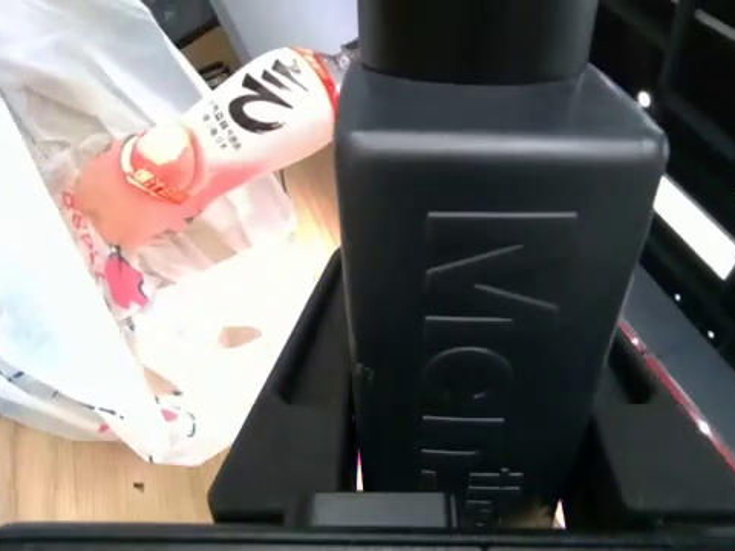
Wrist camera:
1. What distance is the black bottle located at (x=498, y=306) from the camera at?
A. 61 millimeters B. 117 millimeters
A. 61 millimeters
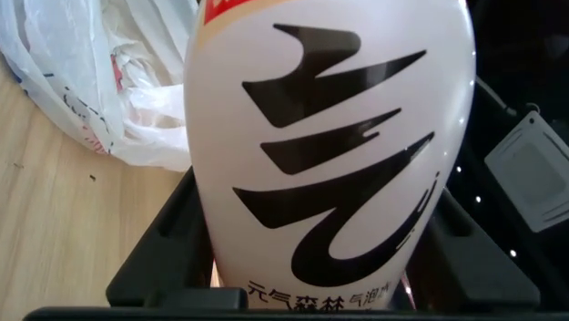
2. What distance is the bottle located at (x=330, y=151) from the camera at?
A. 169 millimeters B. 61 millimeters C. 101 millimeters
B. 61 millimeters
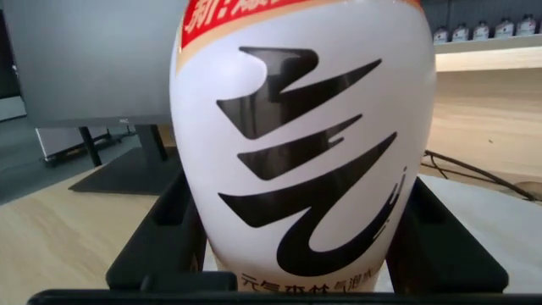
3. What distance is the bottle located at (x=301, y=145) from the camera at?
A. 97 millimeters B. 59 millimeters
B. 59 millimeters
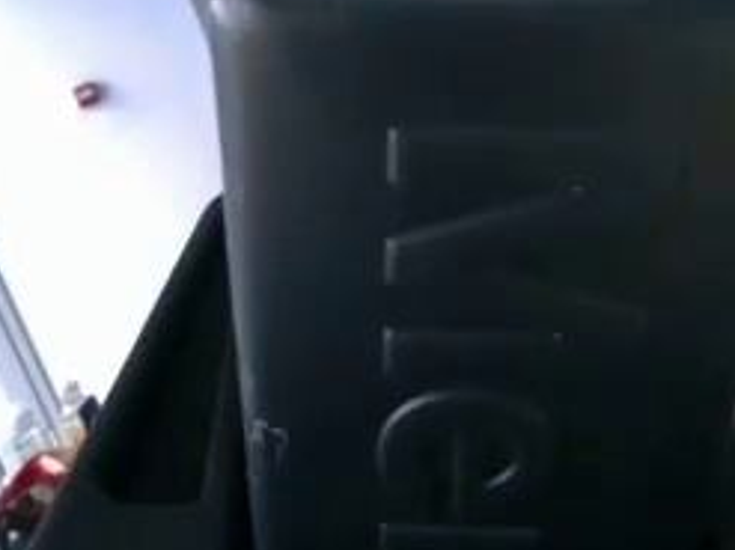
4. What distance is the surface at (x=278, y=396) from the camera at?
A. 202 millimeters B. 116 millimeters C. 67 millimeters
C. 67 millimeters
